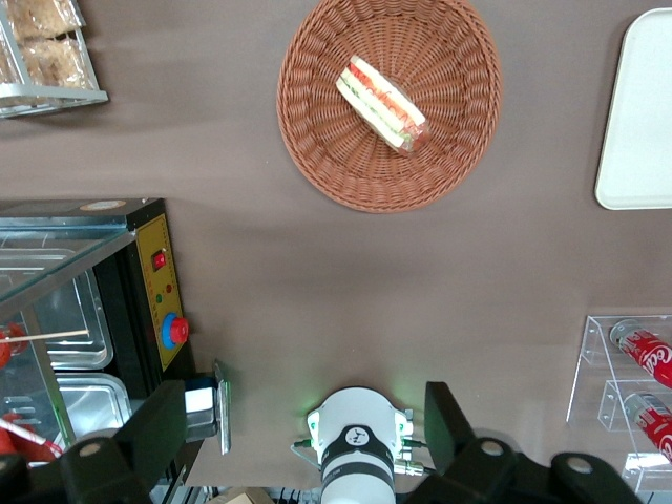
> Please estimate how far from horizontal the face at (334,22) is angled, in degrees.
58
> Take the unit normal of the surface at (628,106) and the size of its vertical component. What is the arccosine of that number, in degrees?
1
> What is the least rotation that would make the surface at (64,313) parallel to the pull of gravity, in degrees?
86
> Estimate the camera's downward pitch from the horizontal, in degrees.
70
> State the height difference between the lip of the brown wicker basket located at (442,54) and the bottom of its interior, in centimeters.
4.7
